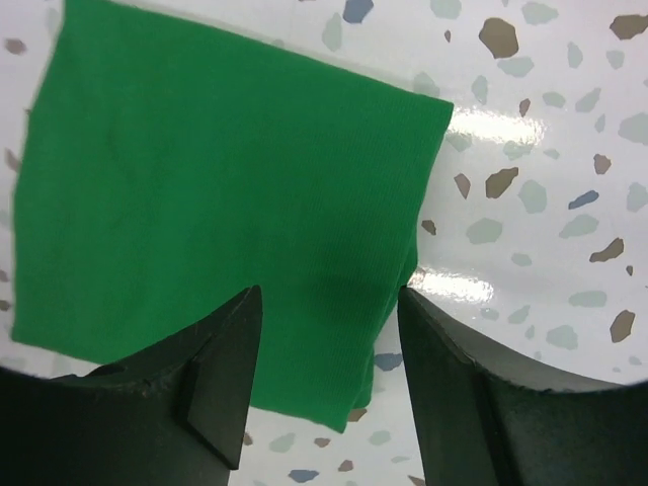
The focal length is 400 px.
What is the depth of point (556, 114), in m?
0.202
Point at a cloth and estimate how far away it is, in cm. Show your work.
Position in the image: (206, 162)
Endpoints: (23, 159), (413, 267)
Size in pixels = sqrt((413 - 23)**2 + (267 - 159)**2) = 405 px
Actual size ~ 21.3 cm
Distance from the camera = focal length * actual size / size in pixels = 400 * 21.3 / 405 = 21.0 cm
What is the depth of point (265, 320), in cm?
20.9
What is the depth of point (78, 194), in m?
0.205
